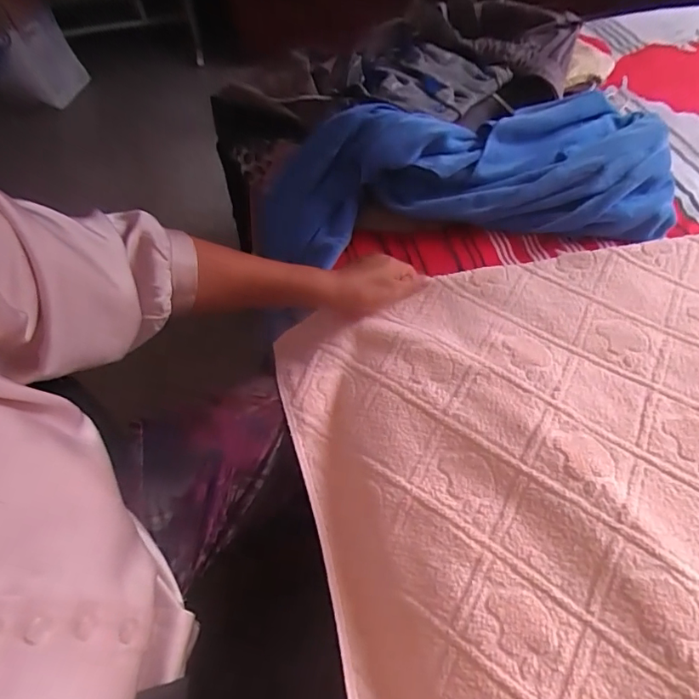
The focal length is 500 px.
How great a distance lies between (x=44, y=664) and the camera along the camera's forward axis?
0.220 m

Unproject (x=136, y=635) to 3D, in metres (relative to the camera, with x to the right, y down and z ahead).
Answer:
(-0.115, 0.154, 0.268)

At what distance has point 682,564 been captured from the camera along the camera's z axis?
0.391 meters

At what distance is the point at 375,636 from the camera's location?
0.433 metres

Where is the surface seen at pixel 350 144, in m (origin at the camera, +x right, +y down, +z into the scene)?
(0.002, -0.283, 0.685)

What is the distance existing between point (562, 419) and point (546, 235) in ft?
0.910

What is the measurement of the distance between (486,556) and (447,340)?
0.731 ft

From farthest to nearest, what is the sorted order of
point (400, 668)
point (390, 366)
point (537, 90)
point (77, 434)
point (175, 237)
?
point (537, 90) → point (390, 366) → point (175, 237) → point (400, 668) → point (77, 434)

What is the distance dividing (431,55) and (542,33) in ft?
0.582

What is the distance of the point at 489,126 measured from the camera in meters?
0.654

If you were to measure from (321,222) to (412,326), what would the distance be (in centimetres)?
22.4

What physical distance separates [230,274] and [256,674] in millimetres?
822

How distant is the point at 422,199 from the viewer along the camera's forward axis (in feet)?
2.154

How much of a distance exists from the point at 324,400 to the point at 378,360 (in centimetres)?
7.4

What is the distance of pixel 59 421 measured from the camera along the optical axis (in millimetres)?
294

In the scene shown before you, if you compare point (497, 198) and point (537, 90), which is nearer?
point (497, 198)

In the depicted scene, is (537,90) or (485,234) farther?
(537,90)

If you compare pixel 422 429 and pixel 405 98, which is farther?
pixel 405 98

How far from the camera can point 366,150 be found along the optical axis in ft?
2.223

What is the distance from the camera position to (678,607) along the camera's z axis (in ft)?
1.221

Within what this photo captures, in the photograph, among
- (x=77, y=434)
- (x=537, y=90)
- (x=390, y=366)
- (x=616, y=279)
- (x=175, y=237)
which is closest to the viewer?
(x=77, y=434)

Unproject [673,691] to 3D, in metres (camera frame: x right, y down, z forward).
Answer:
(0.227, 0.240, 0.349)

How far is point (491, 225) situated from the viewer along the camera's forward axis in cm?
65.0
